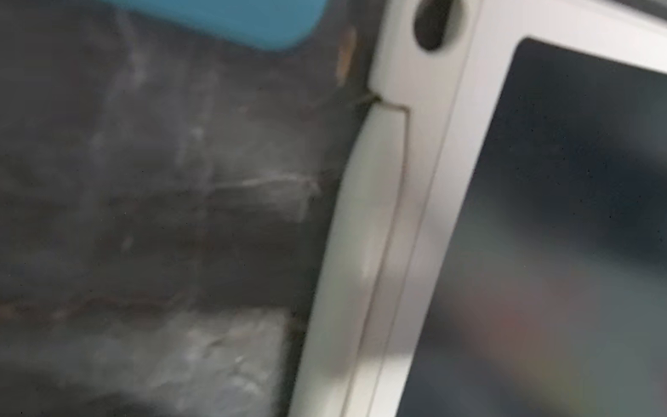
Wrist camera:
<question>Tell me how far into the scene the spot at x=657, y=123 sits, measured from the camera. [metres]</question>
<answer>Approximately 0.100 m.</answer>
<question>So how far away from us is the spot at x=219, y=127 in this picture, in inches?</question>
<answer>Roughly 2.6 in.</answer>
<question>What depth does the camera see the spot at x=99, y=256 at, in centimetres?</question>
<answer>Somewhere near 6.8 cm.</answer>
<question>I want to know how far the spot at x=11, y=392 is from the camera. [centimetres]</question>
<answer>About 7.3 cm from the camera.</answer>
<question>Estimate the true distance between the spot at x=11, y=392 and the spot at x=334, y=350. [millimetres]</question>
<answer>About 38 mm, straight-line.</answer>
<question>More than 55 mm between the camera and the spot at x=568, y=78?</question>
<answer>Yes.</answer>
